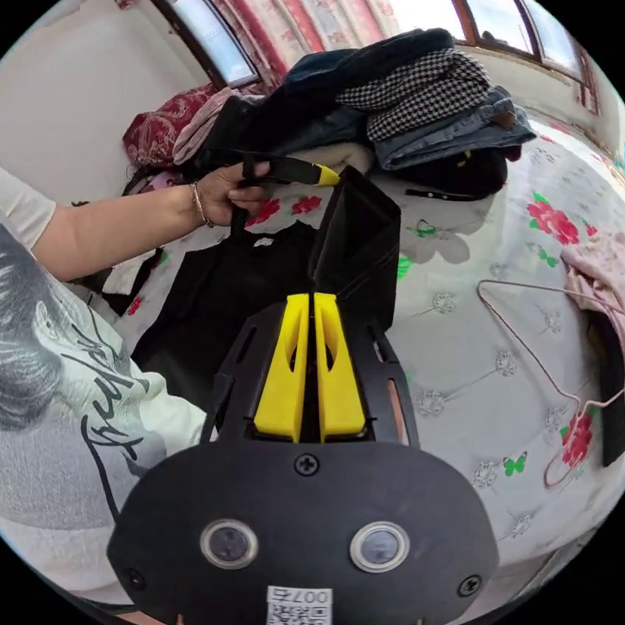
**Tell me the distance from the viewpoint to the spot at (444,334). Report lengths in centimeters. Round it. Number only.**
28

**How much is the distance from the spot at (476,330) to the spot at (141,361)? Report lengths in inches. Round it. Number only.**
28

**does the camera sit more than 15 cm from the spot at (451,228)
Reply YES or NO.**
YES

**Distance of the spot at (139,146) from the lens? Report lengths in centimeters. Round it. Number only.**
86

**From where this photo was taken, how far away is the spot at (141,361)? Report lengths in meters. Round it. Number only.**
0.44

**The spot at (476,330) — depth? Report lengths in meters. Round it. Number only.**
0.26

